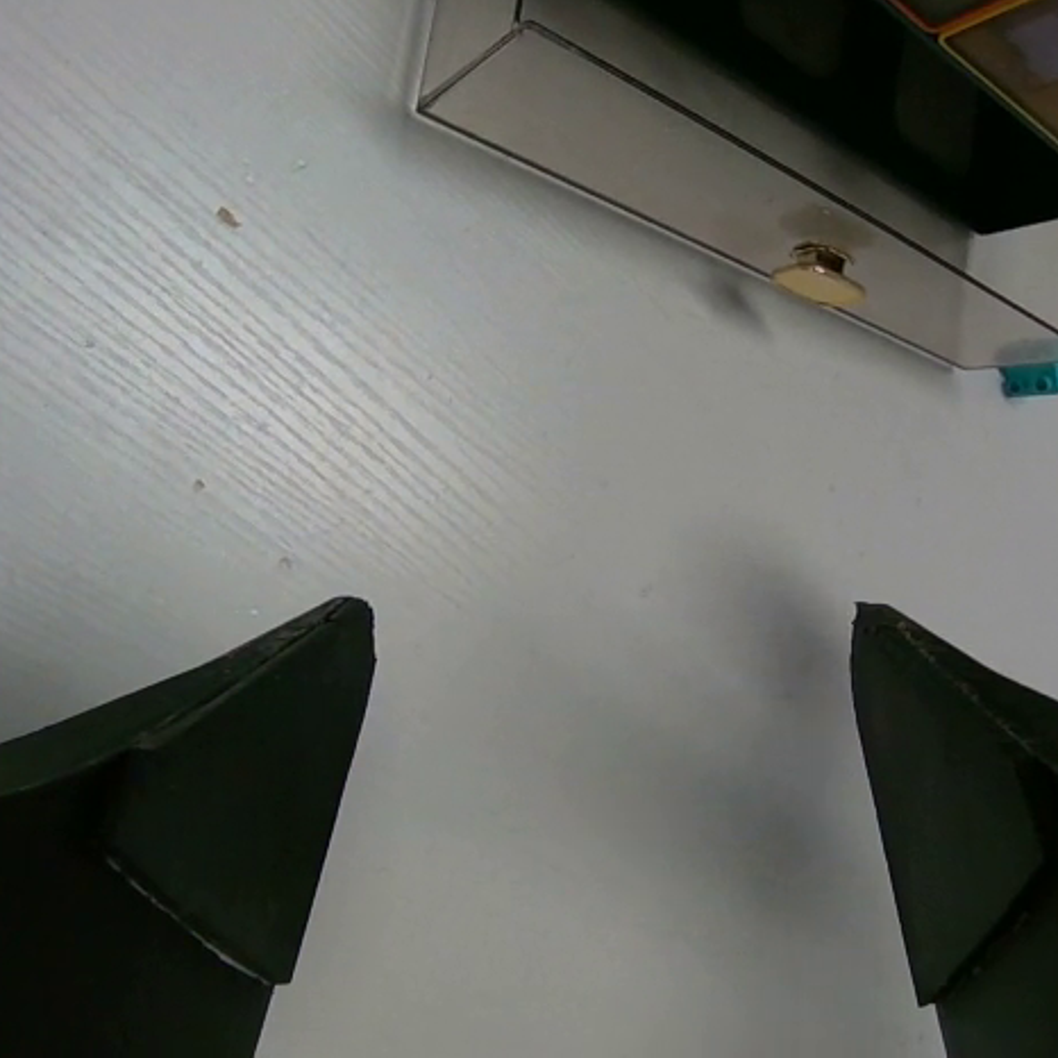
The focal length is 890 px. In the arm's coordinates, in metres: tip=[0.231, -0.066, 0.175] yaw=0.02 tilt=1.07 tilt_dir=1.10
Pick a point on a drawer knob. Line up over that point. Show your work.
Drawer knob: at (816, 275)
Spot straight below the gripper: (279, 573)
Gap right in the image ≈ 0.184 m
Gap up in the image ≈ 0.112 m
Image right, in the arm's axes = (cos(yaw), sin(yaw)) = (cos(0.02), sin(0.02)) = (1.000, 0.020)
Image up, in the arm's axes = (-sin(yaw), cos(yaw)) = (-0.020, 1.000)
Move = gap right × image right + gap up × image up = 0.184 × (1.000, 0.020) + 0.112 × (-0.020, 1.000) = (0.182, 0.116) m
Goal = tip + move = (0.231, -0.066) + (0.182, 0.116) = (0.413, 0.050) m
Distance to move = √(0.182² + 0.116²) = 0.216 m
Already lined up (within 0.02 m)? 0.216 ≥ 0.02, so no
